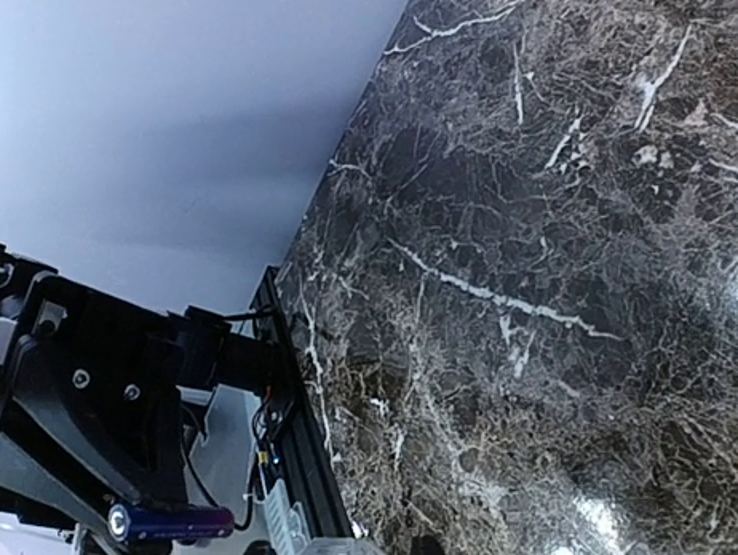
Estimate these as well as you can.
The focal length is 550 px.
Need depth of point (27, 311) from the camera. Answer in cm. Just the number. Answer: 18.2
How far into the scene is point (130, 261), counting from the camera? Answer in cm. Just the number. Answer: 74.1
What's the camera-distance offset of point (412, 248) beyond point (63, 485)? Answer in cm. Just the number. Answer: 31.3
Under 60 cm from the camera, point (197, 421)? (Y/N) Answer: N
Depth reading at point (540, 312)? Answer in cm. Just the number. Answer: 30.2
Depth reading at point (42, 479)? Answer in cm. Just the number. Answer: 14.6
